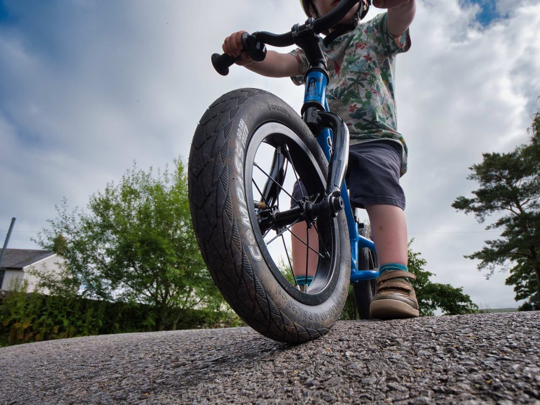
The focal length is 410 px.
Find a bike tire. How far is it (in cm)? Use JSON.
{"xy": [242, 220], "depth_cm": 42.9}
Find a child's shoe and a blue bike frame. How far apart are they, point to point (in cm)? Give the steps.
Child's shoe: pixel (395, 296), depth ≈ 63.8 cm
Blue bike frame: pixel (325, 144), depth ≈ 70.1 cm
Difference across the image ≈ 26.5 cm
Depth difference = 70.1 - 63.8 = 6.3 cm
Total distance = √(difference across the image² + depth difference²) = √(26.5² + 6.3²) = 27.2 cm
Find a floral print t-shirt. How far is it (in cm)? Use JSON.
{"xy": [363, 81], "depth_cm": 82.2}
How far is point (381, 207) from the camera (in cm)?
71.3
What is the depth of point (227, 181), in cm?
43.3
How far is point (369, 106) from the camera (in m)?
0.801
